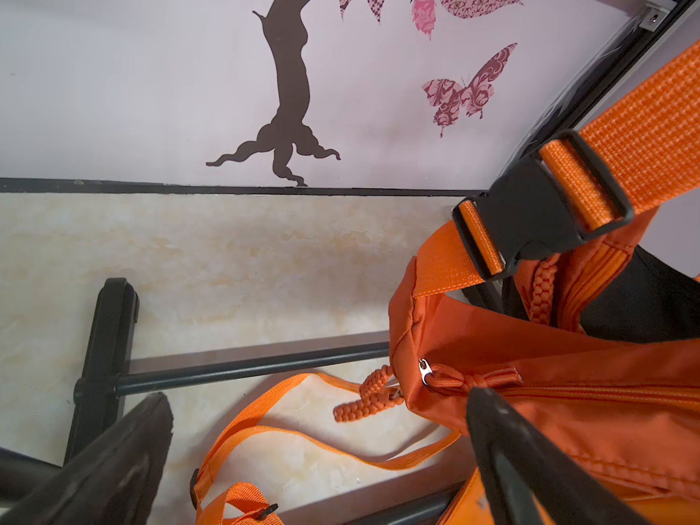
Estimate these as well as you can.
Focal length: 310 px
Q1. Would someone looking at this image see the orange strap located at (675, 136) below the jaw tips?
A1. no

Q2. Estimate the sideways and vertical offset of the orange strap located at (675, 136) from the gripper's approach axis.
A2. right: 12.5 cm and up: 6.8 cm

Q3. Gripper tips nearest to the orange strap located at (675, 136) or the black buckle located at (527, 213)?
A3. black buckle

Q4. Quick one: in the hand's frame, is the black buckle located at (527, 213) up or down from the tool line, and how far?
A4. up: 3.3 cm

